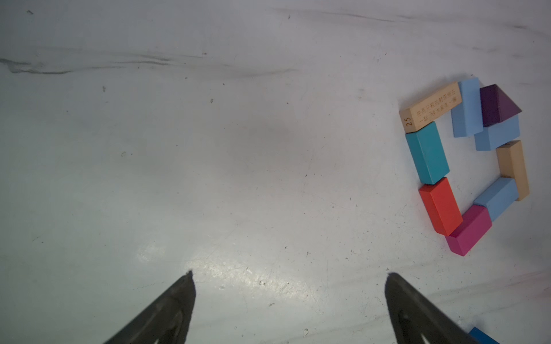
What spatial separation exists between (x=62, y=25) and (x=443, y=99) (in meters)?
0.334

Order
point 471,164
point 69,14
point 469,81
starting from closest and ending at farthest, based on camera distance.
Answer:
point 69,14 < point 469,81 < point 471,164

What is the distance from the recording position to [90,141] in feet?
0.450

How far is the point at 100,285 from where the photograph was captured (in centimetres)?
14.5

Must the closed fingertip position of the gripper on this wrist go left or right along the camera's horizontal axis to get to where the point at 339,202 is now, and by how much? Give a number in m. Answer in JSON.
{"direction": "right", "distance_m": 0.060}

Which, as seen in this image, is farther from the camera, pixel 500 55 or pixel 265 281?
pixel 500 55

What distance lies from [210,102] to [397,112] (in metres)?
0.193

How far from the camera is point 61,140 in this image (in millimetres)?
133

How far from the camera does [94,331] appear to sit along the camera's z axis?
14.6 cm

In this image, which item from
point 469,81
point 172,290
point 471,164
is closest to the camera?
point 172,290

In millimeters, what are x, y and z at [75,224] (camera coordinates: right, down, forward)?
(-147, 36, 138)

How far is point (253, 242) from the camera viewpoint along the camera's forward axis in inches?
6.94

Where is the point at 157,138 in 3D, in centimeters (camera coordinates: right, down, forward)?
(-9.5, -2.4, 14.9)

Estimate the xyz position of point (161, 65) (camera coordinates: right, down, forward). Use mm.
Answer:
(-91, -75, 146)

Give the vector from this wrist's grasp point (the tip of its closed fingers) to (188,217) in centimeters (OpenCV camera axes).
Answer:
(-7.6, -1.5, 6.4)

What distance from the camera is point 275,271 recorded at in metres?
0.184

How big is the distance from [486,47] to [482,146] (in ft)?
0.388

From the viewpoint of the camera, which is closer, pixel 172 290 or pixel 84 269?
pixel 172 290

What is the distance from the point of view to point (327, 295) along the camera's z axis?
203 millimetres

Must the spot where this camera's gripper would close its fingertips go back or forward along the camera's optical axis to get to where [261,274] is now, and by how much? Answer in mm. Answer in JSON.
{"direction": "forward", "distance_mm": 85}

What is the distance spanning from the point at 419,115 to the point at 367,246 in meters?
0.142

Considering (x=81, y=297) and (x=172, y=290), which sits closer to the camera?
(x=172, y=290)

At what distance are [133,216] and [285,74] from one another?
0.166 m

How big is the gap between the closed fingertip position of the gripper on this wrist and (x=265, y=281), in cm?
10.0

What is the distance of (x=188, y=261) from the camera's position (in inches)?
6.36

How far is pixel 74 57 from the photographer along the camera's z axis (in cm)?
13.1

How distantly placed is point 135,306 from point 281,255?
0.122 meters
